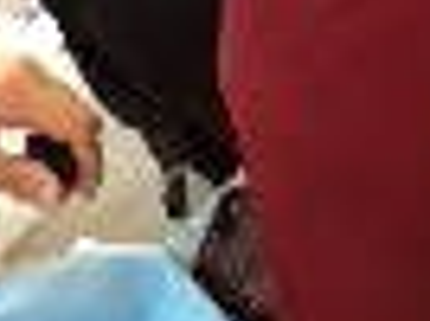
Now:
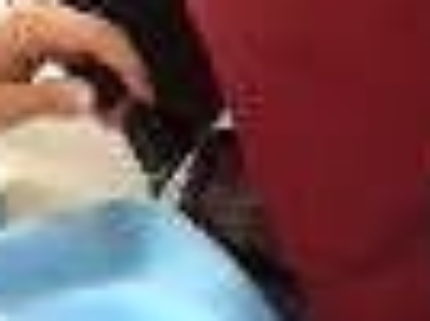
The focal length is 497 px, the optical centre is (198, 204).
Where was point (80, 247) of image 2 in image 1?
[79, 312]
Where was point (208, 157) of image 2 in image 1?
[225, 210]
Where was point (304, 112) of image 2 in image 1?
[337, 249]
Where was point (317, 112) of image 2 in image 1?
[351, 252]
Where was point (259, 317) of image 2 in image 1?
out of view
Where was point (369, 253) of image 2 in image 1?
out of view
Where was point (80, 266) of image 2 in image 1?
out of view
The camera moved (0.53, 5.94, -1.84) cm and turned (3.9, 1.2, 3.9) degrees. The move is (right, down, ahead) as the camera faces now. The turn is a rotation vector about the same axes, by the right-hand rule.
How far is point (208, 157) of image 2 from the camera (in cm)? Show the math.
Match in image 1: (225, 210)
Lens distortion: small
With the camera's turn undone = (225, 210) rotated by (-3.9, -1.2, -3.9) degrees = (216, 242)
Disparity in y = 242 − 157 = 85 px
Pixels from centre = 242 − 204 = 38 px
Depth = (focal length × move down − pixels from centre × move ahead) / disparity = (497 × 5.94 − 38 × (-1.84)) / 85 = (2952.18 − (-69.92)) / 85 = 3022.1 / 85 = 35.6 cm
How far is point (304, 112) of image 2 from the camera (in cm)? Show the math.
Match in image 1: (337, 249)
Lens distortion: small
With the camera's turn undone = (337, 249) rotated by (-3.9, -1.2, -3.9) degrees = (331, 274)
Disparity in y = 274 − 112 = 162 px
Pixels from centre = 274 − 204 = 70 px
Depth = (focal length × move down − pixels from centre × move ahead) / disparity = (497 × 5.94 − 70 × (-1.84)) / 162 = (2952.18 − (-128.8)) / 162 = 3080.98 / 162 = 19.0 cm
